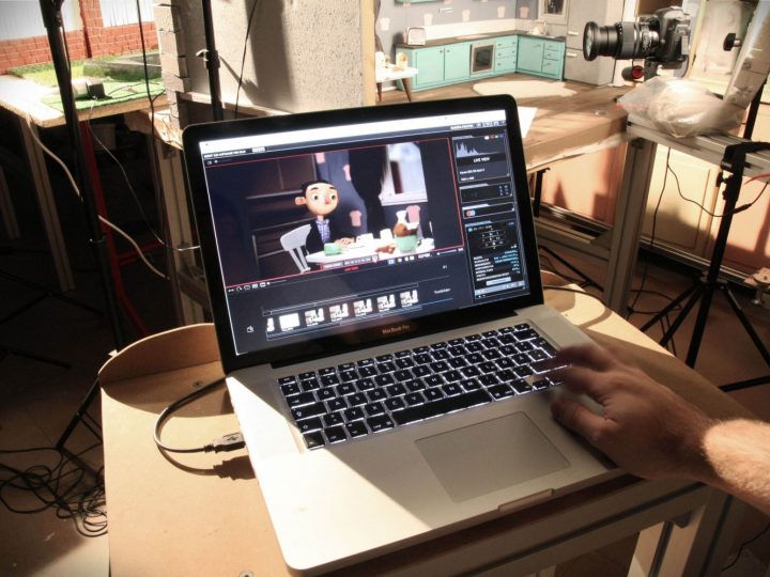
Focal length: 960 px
the laptop keyboard len:
26 cm.
larger by longest dimension, the camera on tripod vs the keyboard key near [440, 407]:
The camera on tripod.
depth reading for the white plastic bag:
153 cm.
the laptop near [382, 321] breadth:
32 cm.
the camera on tripod vs the laptop near [382, 321] closest:
The laptop.
